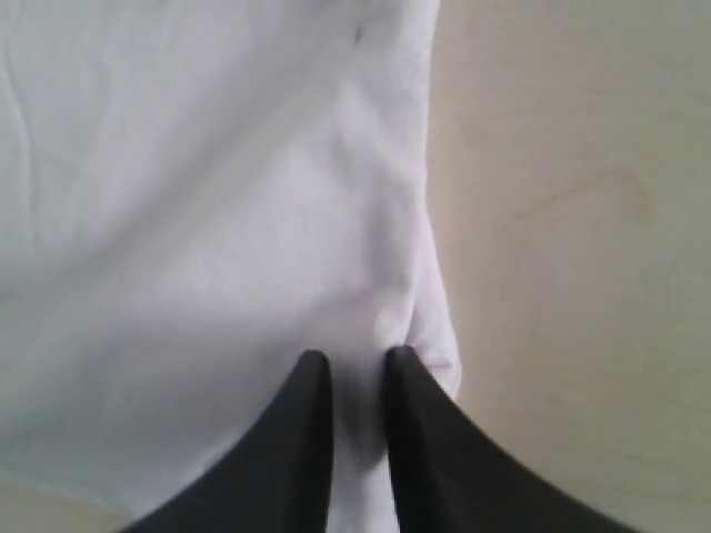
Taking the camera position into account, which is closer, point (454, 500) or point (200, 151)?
point (454, 500)

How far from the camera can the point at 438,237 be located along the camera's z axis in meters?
0.14

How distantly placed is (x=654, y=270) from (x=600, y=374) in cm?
2.7

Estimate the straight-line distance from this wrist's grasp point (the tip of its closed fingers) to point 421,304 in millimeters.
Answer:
25

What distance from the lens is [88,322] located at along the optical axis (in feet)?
0.48

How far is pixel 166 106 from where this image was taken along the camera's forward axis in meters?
0.15

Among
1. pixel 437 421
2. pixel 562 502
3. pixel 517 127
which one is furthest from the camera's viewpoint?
pixel 517 127

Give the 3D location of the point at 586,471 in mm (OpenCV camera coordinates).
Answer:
(56, 55, 134)

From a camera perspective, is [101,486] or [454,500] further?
[101,486]

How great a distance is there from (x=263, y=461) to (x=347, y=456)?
5.6 cm

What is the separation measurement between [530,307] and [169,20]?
4.62 inches

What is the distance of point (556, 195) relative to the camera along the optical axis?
0.415ft

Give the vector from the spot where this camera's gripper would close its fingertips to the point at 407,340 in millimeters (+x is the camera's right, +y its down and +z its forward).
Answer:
(13, -10, 6)

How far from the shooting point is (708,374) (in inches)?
4.85

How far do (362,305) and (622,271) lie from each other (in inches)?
2.34

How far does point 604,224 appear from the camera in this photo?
12.4 centimetres

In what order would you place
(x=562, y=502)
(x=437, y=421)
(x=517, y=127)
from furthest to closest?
(x=517, y=127) → (x=437, y=421) → (x=562, y=502)

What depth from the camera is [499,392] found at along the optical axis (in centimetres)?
13.8

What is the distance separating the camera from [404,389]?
9.7cm

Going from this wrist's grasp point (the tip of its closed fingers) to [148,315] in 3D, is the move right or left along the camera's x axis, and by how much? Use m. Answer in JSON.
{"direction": "left", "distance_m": 0.052}

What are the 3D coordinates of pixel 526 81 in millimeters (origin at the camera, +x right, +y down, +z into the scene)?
(39, -37, 124)

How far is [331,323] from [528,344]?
48 millimetres

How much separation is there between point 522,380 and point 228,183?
87 millimetres

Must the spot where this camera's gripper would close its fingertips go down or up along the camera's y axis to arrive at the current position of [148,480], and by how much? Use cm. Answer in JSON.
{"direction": "down", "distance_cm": 3.2}

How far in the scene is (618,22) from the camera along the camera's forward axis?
117 mm

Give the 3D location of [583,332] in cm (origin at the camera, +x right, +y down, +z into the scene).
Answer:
(5.4, 2.1, 12.9)
